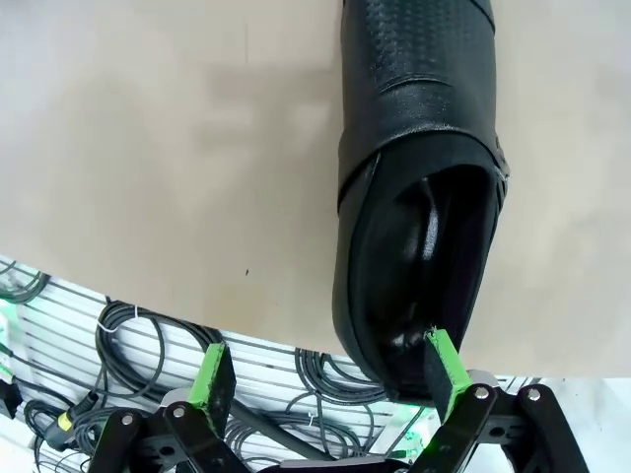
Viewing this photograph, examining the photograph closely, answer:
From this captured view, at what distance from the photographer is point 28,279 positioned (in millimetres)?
376

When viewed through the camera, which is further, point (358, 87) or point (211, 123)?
point (211, 123)

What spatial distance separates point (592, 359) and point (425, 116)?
1.139 ft

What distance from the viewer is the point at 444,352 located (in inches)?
4.52

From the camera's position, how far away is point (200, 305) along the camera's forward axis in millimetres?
234

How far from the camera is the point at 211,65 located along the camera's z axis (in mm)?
177

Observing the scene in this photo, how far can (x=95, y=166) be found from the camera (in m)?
0.194

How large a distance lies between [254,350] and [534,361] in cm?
32.1

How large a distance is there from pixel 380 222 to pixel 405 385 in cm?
7.9

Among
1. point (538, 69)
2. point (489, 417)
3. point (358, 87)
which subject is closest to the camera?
point (489, 417)

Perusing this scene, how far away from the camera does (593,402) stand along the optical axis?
3.613 feet

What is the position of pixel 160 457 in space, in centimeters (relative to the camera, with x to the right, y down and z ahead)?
(-4.8, 6.7, 8.8)

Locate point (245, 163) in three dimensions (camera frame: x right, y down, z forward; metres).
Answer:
(-0.040, -0.045, 0.199)

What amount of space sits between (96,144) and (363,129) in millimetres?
168

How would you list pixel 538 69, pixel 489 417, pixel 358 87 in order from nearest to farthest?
1. pixel 489 417
2. pixel 358 87
3. pixel 538 69

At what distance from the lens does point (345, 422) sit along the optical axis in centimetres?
48.7

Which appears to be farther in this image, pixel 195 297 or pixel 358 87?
pixel 195 297

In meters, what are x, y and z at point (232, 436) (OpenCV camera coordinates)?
(-0.129, 0.305, 0.488)

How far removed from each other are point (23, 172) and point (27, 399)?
58.7 cm

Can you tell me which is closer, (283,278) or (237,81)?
(237,81)

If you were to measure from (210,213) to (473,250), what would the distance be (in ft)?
0.491

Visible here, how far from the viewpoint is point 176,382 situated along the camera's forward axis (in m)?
0.443

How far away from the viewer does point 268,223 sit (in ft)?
0.700
